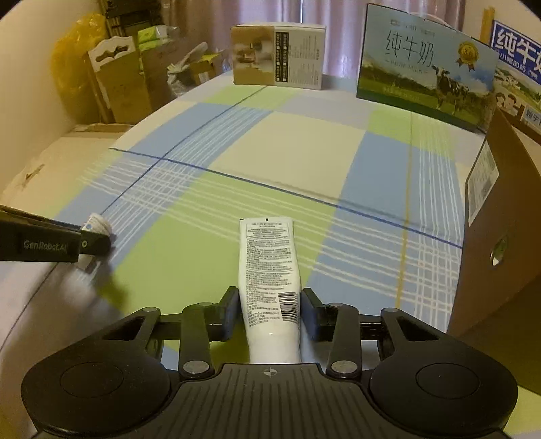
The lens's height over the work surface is 162 mm.
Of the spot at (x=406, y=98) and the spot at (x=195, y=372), the spot at (x=195, y=372) is higher.
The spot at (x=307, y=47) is 92 mm above the work surface.
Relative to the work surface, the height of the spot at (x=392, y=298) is 0 mm.
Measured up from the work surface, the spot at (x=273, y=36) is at 110 mm.
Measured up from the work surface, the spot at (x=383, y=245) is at 0 mm.
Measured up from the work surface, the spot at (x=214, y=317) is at 65 mm.
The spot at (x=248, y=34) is 115 mm above the work surface.
